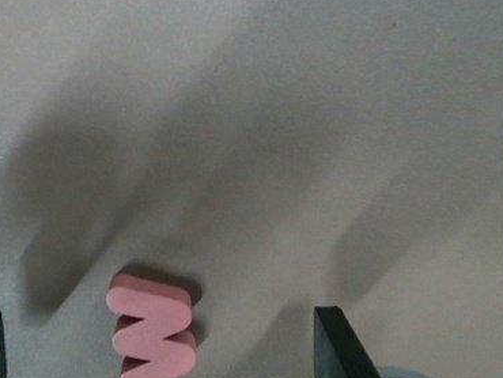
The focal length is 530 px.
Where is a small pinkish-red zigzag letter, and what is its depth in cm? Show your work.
Pixel: (154, 309)
Edges: (113, 336), (190, 325)
Apparent size = √((190 - 113)² + (336 - 325)²) = 78 px
Real size ≈ 2.3 cm
Depth = focal length × real size / apparent size = 530 × 2.3 / 78 = 15.6 cm
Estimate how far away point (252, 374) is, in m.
0.17
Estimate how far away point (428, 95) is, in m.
0.15
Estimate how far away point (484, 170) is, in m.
0.16
